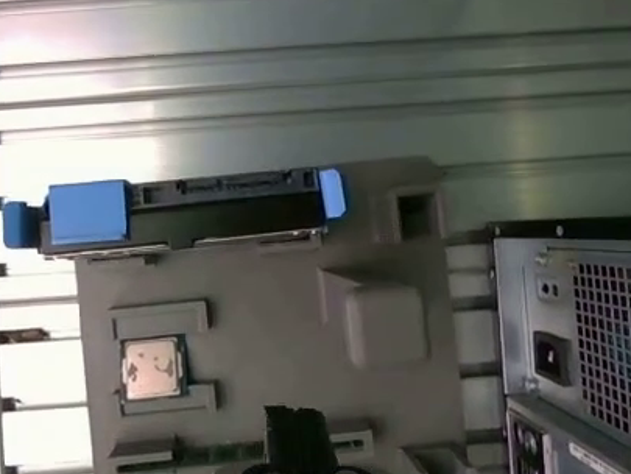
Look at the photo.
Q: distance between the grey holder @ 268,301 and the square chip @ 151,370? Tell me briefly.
Just about 77 mm.

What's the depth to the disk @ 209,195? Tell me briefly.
Looks like 212 mm.

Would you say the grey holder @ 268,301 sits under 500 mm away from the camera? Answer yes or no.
Yes

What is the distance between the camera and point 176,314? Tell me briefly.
Maybe 348 mm.

